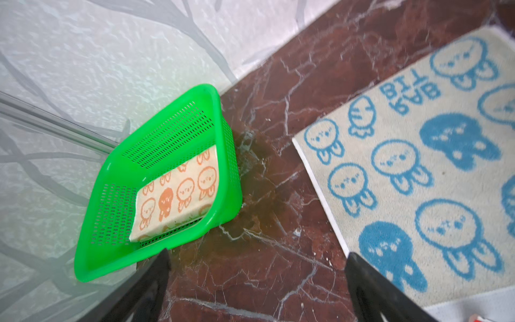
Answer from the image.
If the robot turns its camera a little to the left, does the blue-and-cream towel located at (408, 158) move toward the middle of the view?
No.
For the longest reach from an image edge to the orange-bunny cream towel located at (176, 199), should the arm enter from the left or right edge?
Right.
